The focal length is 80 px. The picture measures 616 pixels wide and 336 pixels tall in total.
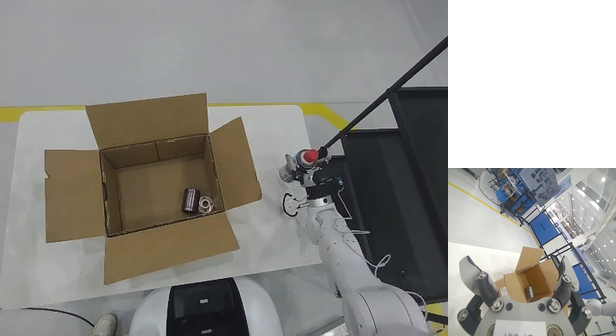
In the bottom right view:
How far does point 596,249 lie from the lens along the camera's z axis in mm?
6012

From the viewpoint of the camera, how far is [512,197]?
2773mm

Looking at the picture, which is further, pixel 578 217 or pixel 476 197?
pixel 578 217

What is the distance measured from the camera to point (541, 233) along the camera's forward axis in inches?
144.83

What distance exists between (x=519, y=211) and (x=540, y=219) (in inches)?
43.36

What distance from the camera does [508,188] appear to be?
2.665 metres

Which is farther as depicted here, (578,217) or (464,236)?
(578,217)

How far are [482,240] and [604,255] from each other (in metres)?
7.586

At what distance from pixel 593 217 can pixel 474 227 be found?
6.578 m

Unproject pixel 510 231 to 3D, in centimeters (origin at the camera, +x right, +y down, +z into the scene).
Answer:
(-63.6, -60.8, 222.8)

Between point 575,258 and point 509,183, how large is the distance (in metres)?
3.636

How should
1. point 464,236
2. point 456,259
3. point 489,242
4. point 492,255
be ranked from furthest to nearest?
1. point 489,242
2. point 464,236
3. point 492,255
4. point 456,259

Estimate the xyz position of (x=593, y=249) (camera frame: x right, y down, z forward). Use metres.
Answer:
(4.798, -0.206, 6.121)

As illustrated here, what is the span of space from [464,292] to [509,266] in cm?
30.8

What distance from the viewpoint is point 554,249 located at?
3326 millimetres

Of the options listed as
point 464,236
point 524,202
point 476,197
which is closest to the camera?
point 464,236

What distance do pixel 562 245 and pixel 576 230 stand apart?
3.916m

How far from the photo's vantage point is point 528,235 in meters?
3.342

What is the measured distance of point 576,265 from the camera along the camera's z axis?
9.438 ft

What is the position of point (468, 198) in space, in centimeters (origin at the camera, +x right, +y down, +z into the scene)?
(-137.4, -116.4, 146.5)

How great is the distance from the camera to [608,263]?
18.038ft

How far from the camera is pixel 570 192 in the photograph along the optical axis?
4.713m

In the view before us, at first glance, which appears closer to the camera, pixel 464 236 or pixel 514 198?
pixel 464 236
